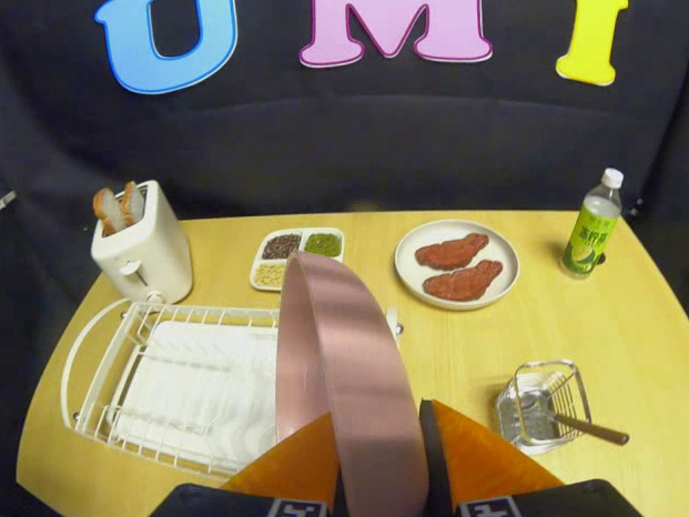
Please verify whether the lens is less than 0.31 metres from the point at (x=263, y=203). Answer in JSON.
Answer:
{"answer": false}
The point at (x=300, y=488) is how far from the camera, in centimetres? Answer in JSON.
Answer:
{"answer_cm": 8}
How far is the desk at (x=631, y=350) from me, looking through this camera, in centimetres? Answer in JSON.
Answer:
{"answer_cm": 40}
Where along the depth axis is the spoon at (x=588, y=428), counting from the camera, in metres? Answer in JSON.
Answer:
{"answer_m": 0.24}
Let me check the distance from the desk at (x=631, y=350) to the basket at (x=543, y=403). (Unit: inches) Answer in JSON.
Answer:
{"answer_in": 8}
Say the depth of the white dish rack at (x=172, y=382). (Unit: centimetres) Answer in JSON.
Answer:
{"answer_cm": 44}
